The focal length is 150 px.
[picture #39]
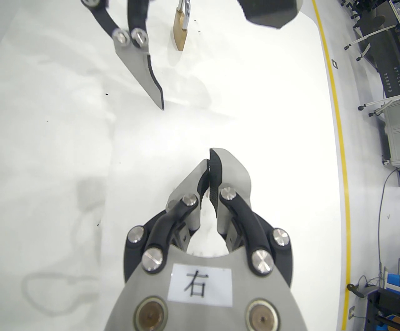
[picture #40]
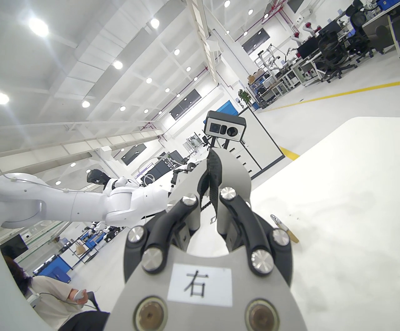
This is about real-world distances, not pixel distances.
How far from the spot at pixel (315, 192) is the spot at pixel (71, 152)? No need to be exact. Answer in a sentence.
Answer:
Going straight from the spot at pixel (71, 152) to the spot at pixel (315, 192) covers 5539 millimetres.
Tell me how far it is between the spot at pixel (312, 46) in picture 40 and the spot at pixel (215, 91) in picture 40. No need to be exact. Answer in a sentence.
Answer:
Measured in 3D, the distance from the spot at pixel (312, 46) in picture 40 to the spot at pixel (215, 91) in picture 40 is 3356 millimetres.
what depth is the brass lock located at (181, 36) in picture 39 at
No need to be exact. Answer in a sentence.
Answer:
The brass lock located at (181, 36) in picture 39 has a depth from the camera of 206 millimetres.
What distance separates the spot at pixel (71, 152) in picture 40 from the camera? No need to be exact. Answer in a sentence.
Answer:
The spot at pixel (71, 152) in picture 40 is at a depth of 4037 millimetres.
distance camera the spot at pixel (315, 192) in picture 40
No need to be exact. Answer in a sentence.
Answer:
The spot at pixel (315, 192) in picture 40 is at a depth of 342 millimetres.
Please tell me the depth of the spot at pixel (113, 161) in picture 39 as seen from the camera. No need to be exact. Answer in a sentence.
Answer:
The z-distance from the camera to the spot at pixel (113, 161) in picture 39 is 169 millimetres.
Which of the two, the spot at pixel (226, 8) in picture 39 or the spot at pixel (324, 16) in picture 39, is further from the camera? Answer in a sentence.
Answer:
Comparing the spot at pixel (226, 8) in picture 39 with the spot at pixel (324, 16) in picture 39, the object at greater depth is the spot at pixel (324, 16) in picture 39.
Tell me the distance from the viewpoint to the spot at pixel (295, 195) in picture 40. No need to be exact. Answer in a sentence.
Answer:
The spot at pixel (295, 195) in picture 40 is at a depth of 380 millimetres.
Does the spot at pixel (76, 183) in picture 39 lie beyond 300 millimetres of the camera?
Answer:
no
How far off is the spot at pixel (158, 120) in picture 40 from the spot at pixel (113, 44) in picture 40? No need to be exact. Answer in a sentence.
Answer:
The Euclidean distance from the spot at pixel (113, 44) in picture 40 to the spot at pixel (158, 120) in picture 40 measures 3563 millimetres.
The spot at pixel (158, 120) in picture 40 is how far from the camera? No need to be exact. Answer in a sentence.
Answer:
The spot at pixel (158, 120) in picture 40 has a depth from the camera of 6411 millimetres.
